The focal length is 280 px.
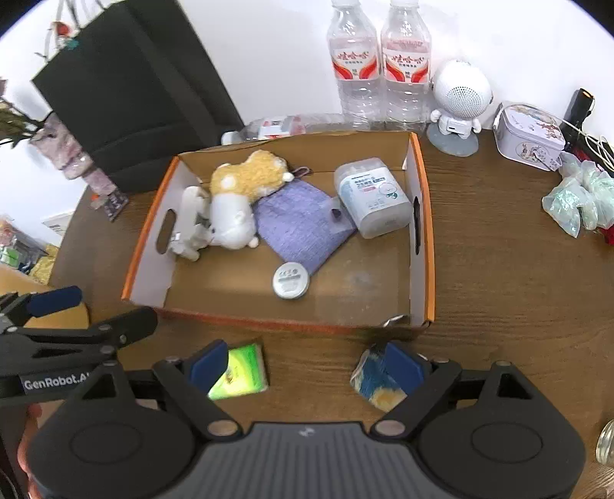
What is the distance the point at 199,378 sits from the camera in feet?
0.337

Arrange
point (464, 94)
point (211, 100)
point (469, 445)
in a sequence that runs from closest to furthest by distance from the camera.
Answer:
point (469, 445) → point (464, 94) → point (211, 100)

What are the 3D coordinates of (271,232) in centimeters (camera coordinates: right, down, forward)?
(-4.2, -5.4, 33.7)

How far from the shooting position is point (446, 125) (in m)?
0.324

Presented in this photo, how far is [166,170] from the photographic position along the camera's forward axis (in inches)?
15.79

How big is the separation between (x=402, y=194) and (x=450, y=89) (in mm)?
158

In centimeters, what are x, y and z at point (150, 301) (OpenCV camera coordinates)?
(-19.7, 3.0, 32.2)

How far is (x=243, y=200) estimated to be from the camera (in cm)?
32.5

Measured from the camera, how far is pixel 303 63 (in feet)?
1.047

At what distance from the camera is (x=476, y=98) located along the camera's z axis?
249mm

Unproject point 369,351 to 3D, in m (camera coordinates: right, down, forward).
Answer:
(0.057, 0.067, 0.246)

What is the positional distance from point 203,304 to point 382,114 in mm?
346

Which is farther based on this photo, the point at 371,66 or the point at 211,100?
the point at 211,100

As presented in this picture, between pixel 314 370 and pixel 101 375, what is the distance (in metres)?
0.231

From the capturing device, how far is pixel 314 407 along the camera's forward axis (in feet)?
0.871

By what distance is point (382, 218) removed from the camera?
28.3 cm

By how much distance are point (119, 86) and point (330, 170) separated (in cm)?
31.2

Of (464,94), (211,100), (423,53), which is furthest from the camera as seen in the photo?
(211,100)

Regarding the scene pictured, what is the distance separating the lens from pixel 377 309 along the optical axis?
287 millimetres

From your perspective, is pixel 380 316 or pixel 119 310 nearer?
pixel 380 316

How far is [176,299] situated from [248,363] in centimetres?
14.4

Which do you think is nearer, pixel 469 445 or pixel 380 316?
pixel 469 445

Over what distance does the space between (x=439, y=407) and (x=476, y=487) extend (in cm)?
3.4
